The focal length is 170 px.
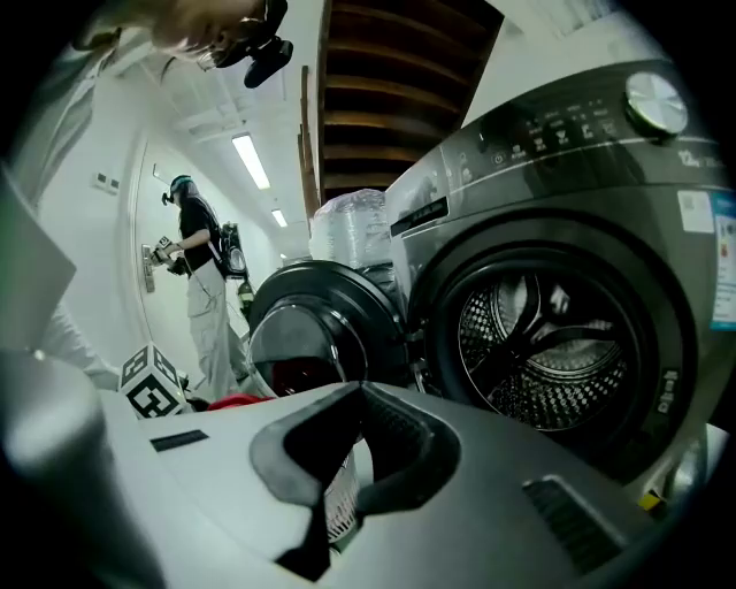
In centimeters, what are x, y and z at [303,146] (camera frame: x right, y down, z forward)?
(-64.9, -156.3, 143.7)

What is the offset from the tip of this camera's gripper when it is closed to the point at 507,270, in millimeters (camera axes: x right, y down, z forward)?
(196, -85, 84)

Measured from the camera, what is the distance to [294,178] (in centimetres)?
250.0

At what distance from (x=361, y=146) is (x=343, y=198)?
879 mm

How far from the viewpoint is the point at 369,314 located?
1.211 feet

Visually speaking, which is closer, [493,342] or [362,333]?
[362,333]

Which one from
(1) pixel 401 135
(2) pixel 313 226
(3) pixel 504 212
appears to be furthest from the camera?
(1) pixel 401 135

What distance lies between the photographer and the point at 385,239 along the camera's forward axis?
2.894 ft

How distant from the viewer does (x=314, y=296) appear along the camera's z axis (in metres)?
0.385

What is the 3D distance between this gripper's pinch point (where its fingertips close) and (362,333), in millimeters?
271

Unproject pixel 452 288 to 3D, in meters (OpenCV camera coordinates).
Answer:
(0.152, -0.012, 0.281)

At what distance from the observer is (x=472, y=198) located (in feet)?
0.644

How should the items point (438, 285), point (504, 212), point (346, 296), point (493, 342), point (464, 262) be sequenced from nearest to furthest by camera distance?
point (504, 212) < point (464, 262) < point (438, 285) < point (346, 296) < point (493, 342)

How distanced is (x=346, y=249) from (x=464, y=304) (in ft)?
2.162

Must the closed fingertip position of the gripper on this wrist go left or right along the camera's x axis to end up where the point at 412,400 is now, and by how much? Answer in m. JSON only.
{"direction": "right", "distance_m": 0.031}

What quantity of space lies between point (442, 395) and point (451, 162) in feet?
1.516

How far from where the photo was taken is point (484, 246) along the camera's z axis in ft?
0.687

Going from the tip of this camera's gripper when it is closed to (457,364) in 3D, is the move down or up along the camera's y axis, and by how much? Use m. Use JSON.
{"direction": "down", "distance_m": 0.109}

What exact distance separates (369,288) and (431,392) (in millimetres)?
306

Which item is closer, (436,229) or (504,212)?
(504,212)

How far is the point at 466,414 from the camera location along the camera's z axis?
0.205ft

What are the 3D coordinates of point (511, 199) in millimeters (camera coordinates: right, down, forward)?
(170, -111, 150)

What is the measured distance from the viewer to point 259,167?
1735mm

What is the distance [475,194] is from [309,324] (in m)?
0.352

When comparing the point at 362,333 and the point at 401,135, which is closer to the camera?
the point at 362,333

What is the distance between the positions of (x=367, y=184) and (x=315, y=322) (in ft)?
5.392

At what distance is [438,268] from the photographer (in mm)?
291
